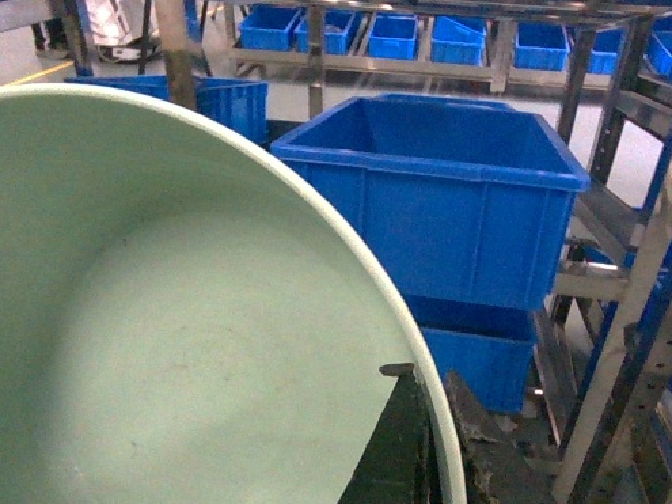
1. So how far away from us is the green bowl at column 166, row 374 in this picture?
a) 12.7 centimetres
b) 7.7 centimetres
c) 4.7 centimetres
a
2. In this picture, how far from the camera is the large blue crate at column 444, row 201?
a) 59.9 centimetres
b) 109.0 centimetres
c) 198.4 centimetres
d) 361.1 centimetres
a
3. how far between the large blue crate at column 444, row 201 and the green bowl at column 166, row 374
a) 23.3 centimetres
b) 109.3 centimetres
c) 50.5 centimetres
c
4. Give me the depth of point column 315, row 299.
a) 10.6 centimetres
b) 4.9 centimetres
a
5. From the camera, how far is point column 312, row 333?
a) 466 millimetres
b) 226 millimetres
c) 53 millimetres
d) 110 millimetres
d
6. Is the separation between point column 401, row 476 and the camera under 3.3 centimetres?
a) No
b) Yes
a
